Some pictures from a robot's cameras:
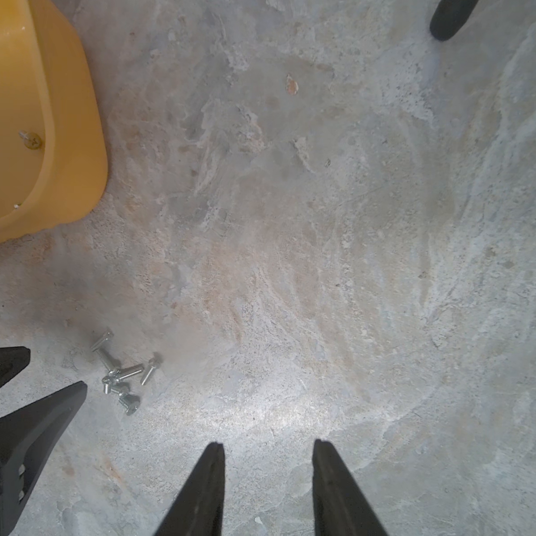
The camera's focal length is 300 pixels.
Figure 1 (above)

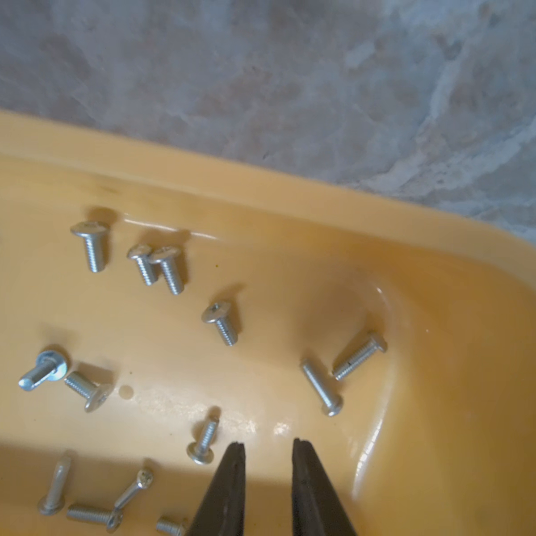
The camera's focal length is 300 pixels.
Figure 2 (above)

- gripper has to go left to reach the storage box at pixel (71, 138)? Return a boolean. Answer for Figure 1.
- True
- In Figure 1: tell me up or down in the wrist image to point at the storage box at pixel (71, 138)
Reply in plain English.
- Up in the wrist-cam view.
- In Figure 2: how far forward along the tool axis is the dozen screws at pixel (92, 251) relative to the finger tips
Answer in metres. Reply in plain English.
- The dozen screws at pixel (92, 251) are 0.038 metres ahead.
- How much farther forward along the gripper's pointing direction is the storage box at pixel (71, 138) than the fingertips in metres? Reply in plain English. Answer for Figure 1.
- About 0.135 metres, forward only.
